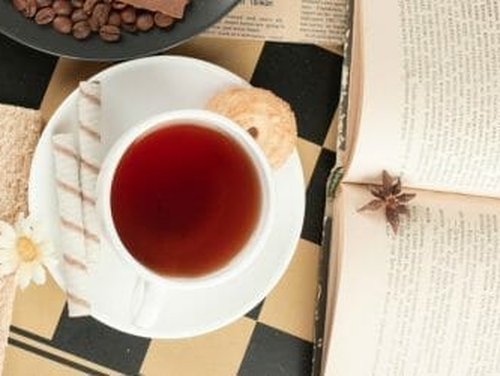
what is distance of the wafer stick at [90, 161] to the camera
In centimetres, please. 81 centimetres
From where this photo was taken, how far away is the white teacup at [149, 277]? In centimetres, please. 76 centimetres
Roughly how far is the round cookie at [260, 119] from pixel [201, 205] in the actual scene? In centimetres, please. 6 centimetres
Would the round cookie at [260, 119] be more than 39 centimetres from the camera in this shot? Yes
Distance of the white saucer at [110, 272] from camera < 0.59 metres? No
